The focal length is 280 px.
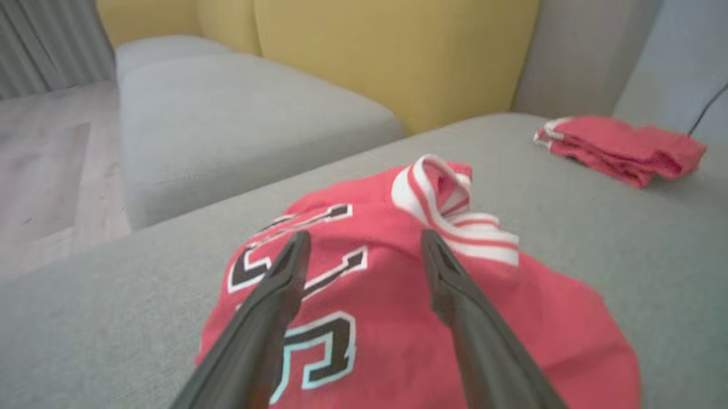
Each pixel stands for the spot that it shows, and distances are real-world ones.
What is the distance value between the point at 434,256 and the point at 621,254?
260mm

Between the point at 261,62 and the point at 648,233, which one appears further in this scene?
the point at 261,62

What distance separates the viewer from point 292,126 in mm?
547

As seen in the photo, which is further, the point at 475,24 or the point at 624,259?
the point at 475,24

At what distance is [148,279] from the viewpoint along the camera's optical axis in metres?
0.212

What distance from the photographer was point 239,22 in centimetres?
138.9

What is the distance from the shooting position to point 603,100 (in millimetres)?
650

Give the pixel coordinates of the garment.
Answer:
[398,318]

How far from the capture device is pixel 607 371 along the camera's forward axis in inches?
5.41

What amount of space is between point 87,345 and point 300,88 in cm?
72.0

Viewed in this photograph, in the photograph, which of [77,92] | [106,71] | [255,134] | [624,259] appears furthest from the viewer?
[106,71]

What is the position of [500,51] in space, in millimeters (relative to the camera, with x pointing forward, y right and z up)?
(625, 313, 378)

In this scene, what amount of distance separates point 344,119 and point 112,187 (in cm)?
102.6

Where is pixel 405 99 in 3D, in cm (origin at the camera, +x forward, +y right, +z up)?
(68.5, 10.1, 29.1)

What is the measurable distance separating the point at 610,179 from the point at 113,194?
4.629 ft

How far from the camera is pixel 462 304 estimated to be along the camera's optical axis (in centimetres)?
7.4

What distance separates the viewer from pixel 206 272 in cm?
21.7

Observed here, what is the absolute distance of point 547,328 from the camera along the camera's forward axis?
151 millimetres
